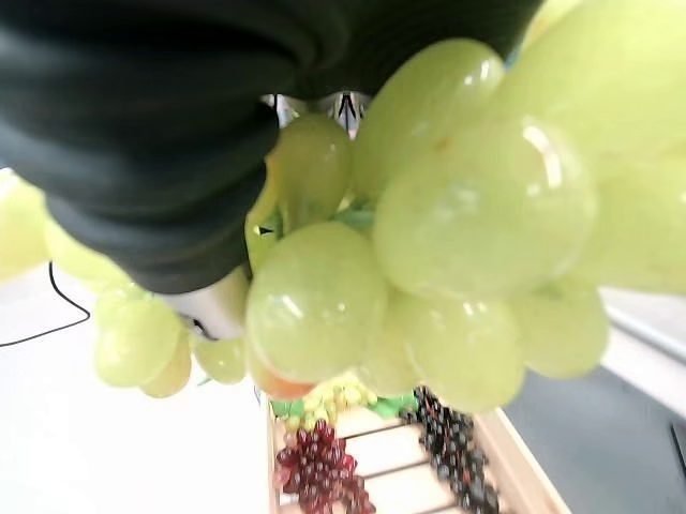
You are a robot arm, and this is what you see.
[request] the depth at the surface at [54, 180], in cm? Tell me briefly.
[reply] The surface at [54, 180] is at a depth of 4.7 cm.
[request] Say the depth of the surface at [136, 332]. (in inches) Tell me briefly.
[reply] The surface at [136, 332] appears at a camera distance of 3.7 in.
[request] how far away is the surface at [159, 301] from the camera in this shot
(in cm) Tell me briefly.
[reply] In camera coordinates, the surface at [159, 301] has a depth of 9.9 cm.
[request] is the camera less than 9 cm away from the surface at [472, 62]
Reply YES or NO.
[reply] YES.
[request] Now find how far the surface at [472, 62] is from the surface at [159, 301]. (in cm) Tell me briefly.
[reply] Between the surface at [159, 301] and the surface at [472, 62], the distance is 9.6 cm.
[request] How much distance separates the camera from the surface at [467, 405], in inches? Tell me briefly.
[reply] The depth of the surface at [467, 405] is 3.0 in.
